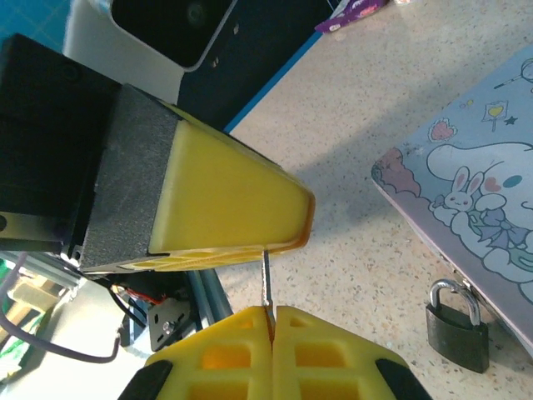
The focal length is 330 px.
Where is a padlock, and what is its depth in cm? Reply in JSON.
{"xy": [458, 335], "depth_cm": 17.3}
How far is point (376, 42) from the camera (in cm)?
47.9
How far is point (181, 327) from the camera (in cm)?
36.6
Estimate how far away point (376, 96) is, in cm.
39.8
